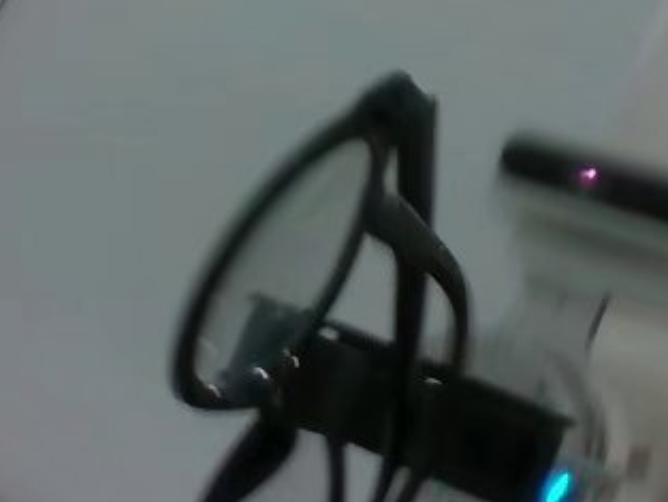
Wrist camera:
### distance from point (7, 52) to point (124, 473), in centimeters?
29.0

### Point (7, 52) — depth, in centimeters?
86.2

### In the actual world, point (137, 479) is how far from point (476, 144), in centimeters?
30.9

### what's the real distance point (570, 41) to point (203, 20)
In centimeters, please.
23.9

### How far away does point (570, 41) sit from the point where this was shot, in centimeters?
83.5

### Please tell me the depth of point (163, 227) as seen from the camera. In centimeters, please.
85.0

